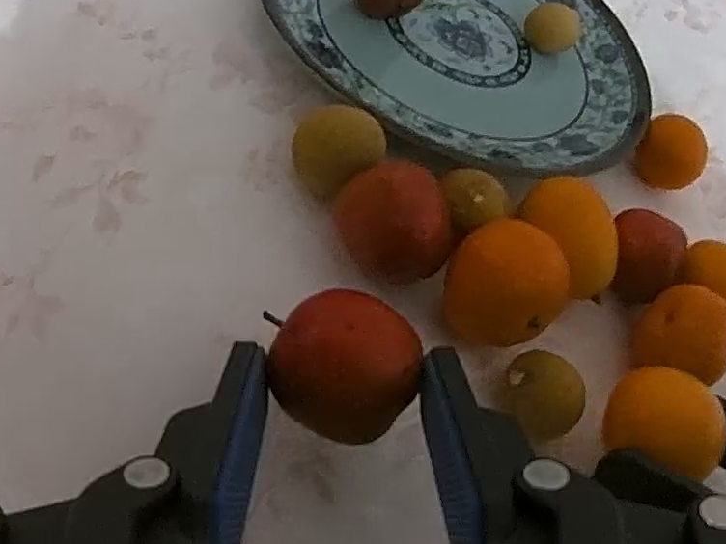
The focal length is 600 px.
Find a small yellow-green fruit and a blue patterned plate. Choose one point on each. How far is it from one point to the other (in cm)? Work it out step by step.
Small yellow-green fruit: at (339, 140), depth ≈ 16.6 cm
Blue patterned plate: at (451, 74), depth ≈ 22.1 cm
Gap across the image ≈ 5.4 cm
Depth gap = 22.1 - 16.6 = 5.5 cm
Straight-line distance = √(gap across the image² + depth gap²) = √(5.4² + 5.5²) = 7.7 cm
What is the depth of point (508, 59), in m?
0.24
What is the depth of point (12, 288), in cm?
13.8
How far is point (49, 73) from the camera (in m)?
0.18
